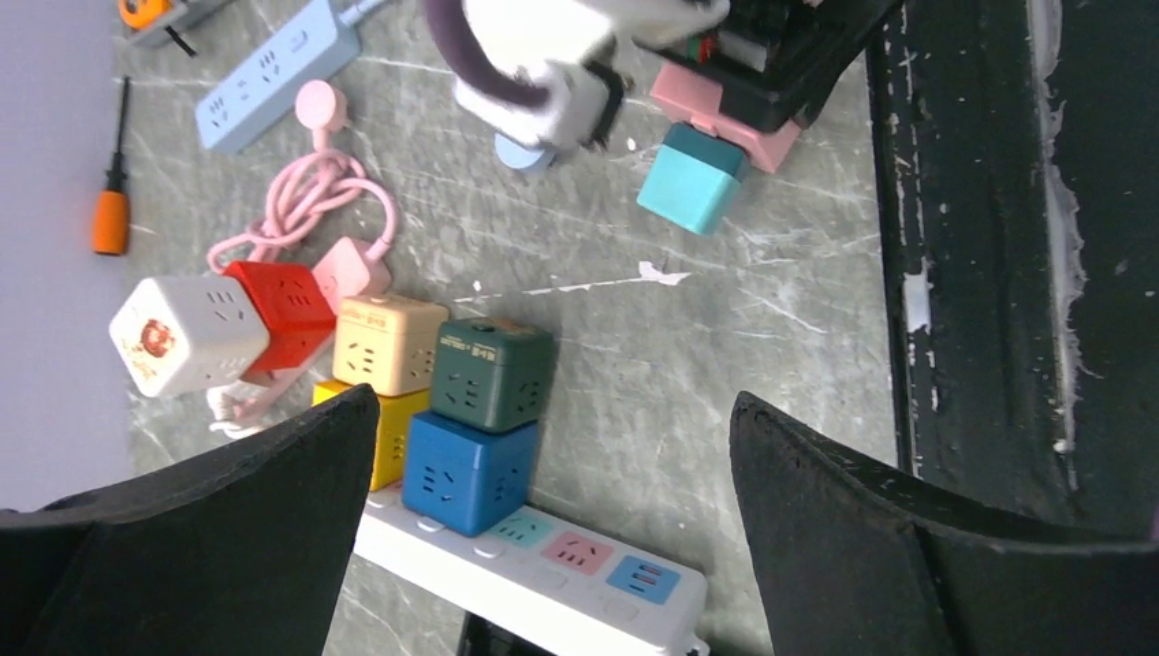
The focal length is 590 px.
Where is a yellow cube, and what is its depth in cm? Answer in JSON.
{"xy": [399, 406], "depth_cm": 38.8}
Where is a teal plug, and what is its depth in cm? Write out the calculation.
Pixel: (701, 164)
Edge pixels: (655, 160), (732, 198)
Apparent span = sqrt((732 - 655)^2 + (198 - 160)^2) = 86 px
Actual span ≈ 4.3 cm
Distance from the camera = focal length * actual span / apparent span = 590 * 4.3 / 86 = 29.5 cm
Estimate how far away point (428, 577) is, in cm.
33.5
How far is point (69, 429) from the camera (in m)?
0.57
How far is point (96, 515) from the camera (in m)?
0.07
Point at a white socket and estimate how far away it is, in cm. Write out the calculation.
Pixel: (186, 328)
Edge pixels: (159, 276), (216, 385)
Apparent span = sqrt((216 - 159)^2 + (385 - 276)^2) = 123 px
Actual span ≈ 7.4 cm
Distance from the camera = focal length * actual span / apparent span = 590 * 7.4 / 123 = 35.5 cm
